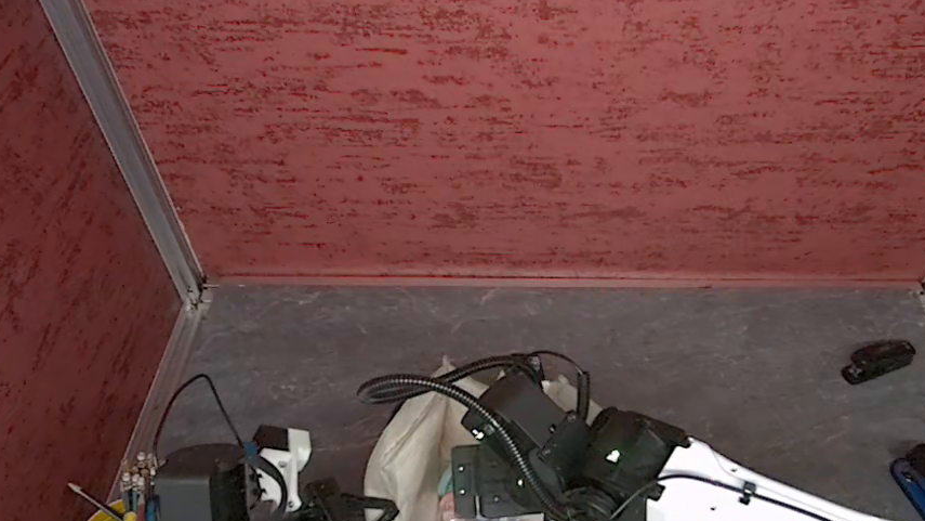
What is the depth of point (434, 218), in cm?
116.6
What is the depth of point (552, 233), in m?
1.192
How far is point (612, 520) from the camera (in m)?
0.541
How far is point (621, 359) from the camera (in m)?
1.148
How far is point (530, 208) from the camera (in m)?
1.149
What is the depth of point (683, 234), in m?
1.189
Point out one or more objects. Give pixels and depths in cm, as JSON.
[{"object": "small black device", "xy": [870, 361], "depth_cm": 110.0}]
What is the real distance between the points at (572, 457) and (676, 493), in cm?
10.3
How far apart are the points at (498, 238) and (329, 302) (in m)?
0.279
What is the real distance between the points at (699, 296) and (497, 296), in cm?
31.6
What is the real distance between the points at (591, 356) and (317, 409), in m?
0.395
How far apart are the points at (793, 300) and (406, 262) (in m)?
0.611
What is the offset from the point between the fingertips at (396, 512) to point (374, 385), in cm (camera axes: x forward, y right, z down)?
-17.8, 1.5, -12.9
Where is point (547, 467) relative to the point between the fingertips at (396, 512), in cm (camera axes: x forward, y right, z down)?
-16.4, 14.2, -6.7
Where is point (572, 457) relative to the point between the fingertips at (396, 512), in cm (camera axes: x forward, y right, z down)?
-15.2, 16.1, -7.2
